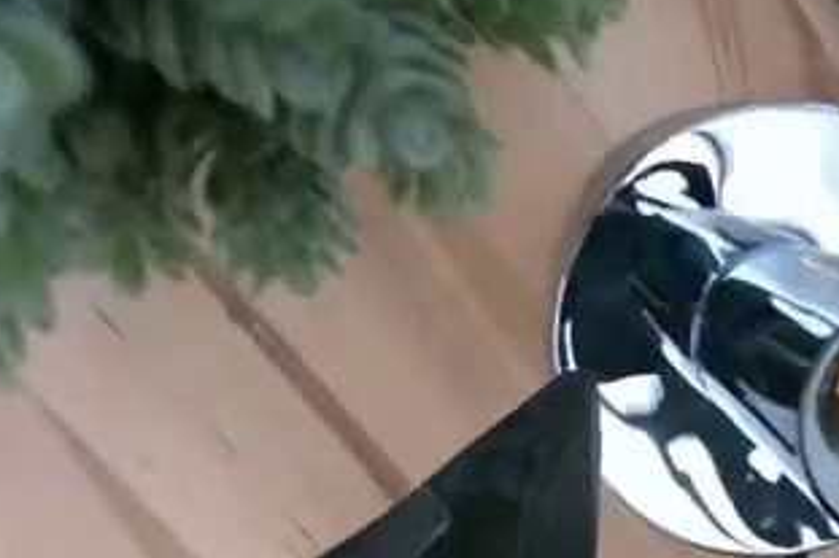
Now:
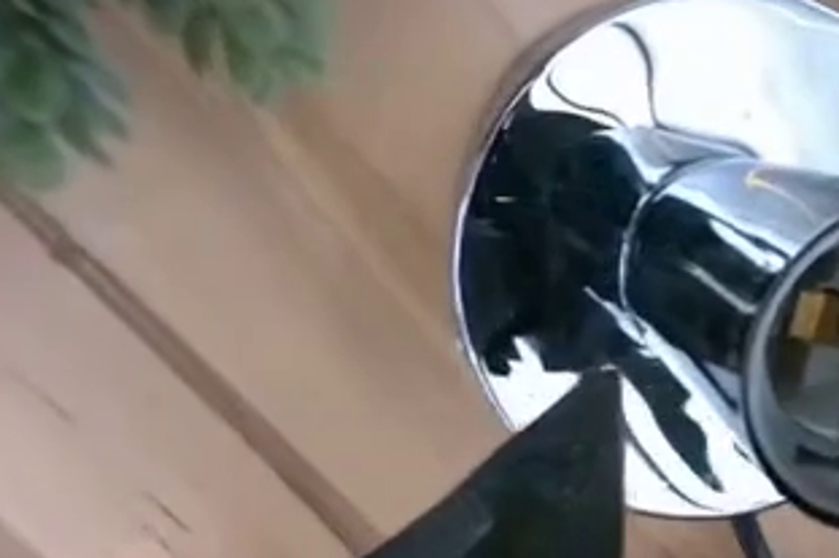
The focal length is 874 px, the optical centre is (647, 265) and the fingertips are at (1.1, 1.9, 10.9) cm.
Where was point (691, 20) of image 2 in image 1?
[761, 130]
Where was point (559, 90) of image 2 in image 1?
[645, 184]
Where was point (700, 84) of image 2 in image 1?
[765, 182]
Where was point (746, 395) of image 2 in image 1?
[802, 441]
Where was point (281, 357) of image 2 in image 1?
[408, 408]
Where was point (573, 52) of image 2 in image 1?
[658, 154]
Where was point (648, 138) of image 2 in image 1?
[719, 224]
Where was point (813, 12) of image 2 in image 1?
out of view
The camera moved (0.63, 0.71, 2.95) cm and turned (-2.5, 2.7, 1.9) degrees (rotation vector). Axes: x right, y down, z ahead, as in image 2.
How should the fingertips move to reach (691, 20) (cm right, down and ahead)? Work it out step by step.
Match in image 1: (761, 130)
Lens distortion: small
Corrected for the turn = (761, 130) rotated by (2.5, -2.7, -1.9) degrees = (715, 88)
Disparity in y = 88 - 20 = 68 px
Pixels from centre = 88 - 265 = -177 px
Depth = (focal length * move down - pixels from centre * move ahead) / disparity = (874 * 0.71 - (-177) * 2.95) / 68 = (620.54 - (-522.15)) / 68 = 1142.69 / 68 = 16.8 cm
Right of the camera = (x - centre x) * depth / focal length = (691 - 647) * 16.8 / 874 = 0.8 cm
Down from the camera = (y - centre y) * depth / focal length = (20 - 265) * 16.8 / 874 = -4.7 cm
Offset = (right, down, depth) - fingertips = (0.8, -4.7, 16.8) - (1.1, 1.9, 10.9) = (-0.3, -6.6, 5.9) cm
Between the fingers? no
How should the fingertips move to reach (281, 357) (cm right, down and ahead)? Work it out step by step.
Match in image 1: (408, 408)
Lens distortion: small
Corrected for the turn = (408, 408) rotated by (2.5, -2.7, -1.9) degrees = (369, 379)
Disparity in x = 369 - 281 = 88 px
Pixels from centre = 369 - 647 = -278 px
Depth = (focal length * move right - pixels from centre * move ahead) / disparity = (874 * 0.63 - (-278) * 2.95) / 88 = (550.62 - (-820.1)) / 88 = 1370.72 / 88 = 15.6 cm
Right of the camera = (x - centre x) * depth / focal length = (281 - 647) * 15.6 / 874 = -6.5 cm
Down from the camera = (y - centre y) * depth / focal length = (357 - 265) * 15.6 / 874 = 1.6 cm
Offset = (right, down, depth) - fingertips = (-6.5, 1.6, 15.6) - (1.1, 1.9, 10.9) = (-7.6, -0.3, 4.7) cm
Between the fingers? no
